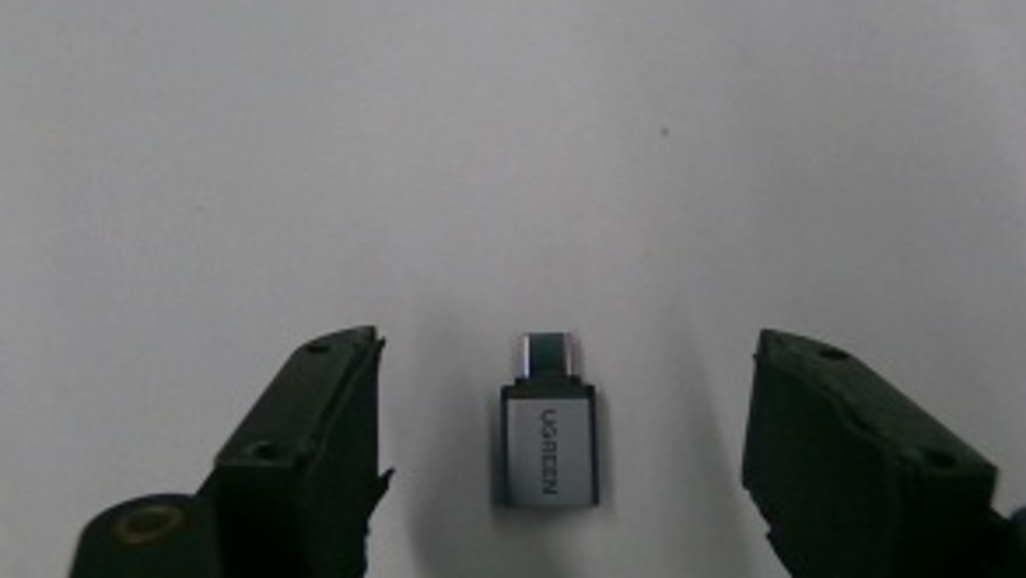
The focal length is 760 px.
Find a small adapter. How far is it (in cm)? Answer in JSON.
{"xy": [548, 439], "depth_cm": 11.4}
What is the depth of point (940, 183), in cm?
12.3
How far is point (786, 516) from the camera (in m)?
0.086
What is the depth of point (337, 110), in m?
0.134
